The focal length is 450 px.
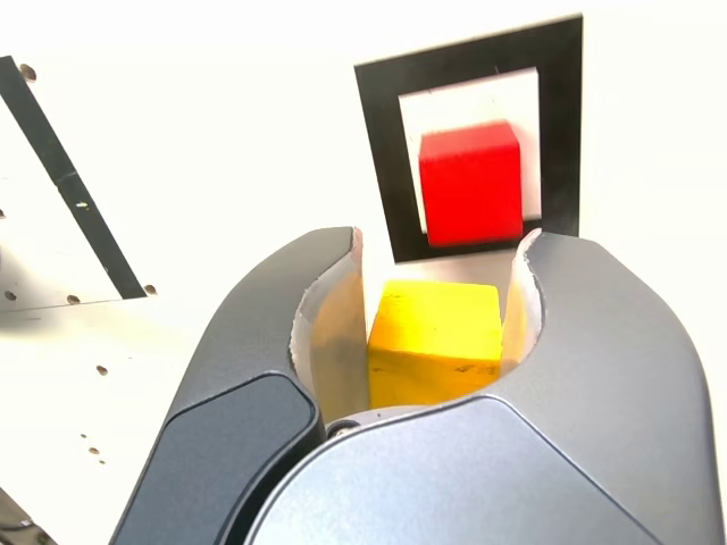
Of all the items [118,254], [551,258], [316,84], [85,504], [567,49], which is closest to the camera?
[551,258]

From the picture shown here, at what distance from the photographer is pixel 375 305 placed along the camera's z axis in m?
0.27

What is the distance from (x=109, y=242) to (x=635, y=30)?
0.30m

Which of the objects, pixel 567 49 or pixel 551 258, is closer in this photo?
pixel 551 258

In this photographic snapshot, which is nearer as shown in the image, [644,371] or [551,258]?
[644,371]

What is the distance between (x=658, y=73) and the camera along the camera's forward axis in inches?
7.29

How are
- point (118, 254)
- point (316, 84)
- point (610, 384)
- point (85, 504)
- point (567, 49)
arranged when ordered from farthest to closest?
point (85, 504) > point (118, 254) > point (316, 84) > point (567, 49) > point (610, 384)

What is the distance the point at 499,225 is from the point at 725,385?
0.631 feet

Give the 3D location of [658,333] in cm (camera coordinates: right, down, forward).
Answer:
(4.7, 1.0, 7.0)

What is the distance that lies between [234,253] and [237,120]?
0.08 m

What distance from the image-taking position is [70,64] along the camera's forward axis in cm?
22.1

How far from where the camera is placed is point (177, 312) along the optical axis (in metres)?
0.30

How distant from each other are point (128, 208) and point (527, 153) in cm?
22.3

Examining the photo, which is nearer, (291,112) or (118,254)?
(291,112)

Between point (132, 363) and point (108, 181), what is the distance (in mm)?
149

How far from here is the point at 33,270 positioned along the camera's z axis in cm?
29.9

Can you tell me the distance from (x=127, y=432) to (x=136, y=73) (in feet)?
0.99

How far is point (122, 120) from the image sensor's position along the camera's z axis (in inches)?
9.16

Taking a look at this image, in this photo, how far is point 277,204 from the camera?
24.5cm

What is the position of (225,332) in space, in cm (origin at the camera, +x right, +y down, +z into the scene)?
(-2.5, 1.1, 8.3)

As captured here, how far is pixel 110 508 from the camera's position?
18.10 inches

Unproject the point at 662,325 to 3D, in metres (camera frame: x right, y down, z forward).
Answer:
(0.049, 0.008, 0.071)

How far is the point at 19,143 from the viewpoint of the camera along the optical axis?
249 millimetres
